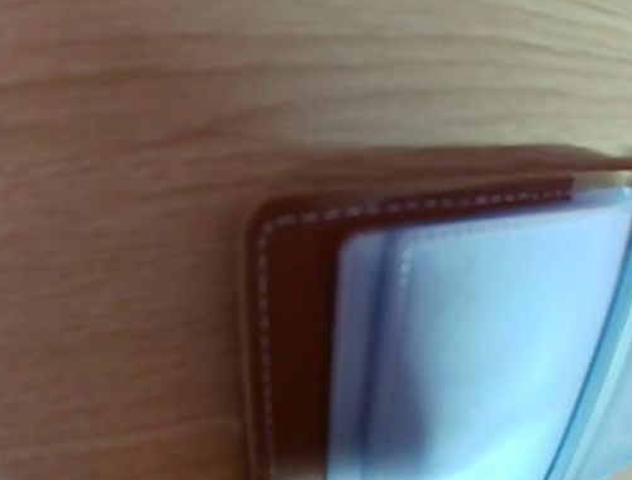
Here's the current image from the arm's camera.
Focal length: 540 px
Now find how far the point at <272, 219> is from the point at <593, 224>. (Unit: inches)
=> 2.1
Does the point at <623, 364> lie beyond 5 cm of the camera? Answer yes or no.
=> yes
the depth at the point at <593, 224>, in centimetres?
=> 8.2
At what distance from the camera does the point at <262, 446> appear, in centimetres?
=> 7.9
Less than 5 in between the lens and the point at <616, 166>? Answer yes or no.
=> yes
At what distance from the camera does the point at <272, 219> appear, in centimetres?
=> 6.7
